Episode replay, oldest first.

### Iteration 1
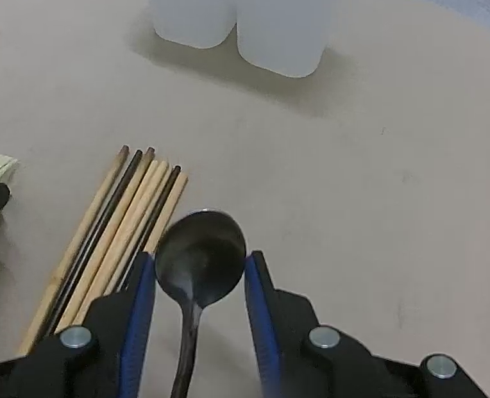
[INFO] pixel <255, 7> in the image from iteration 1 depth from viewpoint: 23.1 centimeters

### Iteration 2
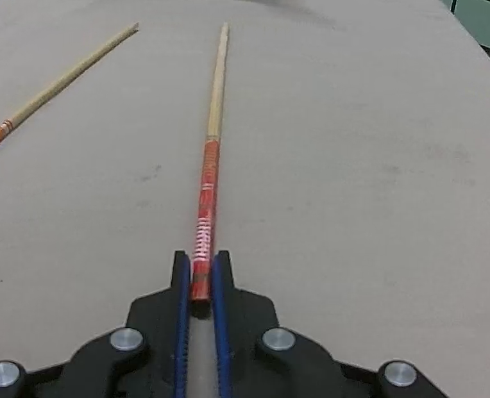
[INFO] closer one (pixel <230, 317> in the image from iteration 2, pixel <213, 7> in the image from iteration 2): Pixel <230, 317> in the image from iteration 2
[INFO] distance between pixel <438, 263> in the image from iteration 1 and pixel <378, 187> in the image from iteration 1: 6.2 centimeters
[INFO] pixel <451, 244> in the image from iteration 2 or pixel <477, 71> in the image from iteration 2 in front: Pixel <451, 244> in the image from iteration 2
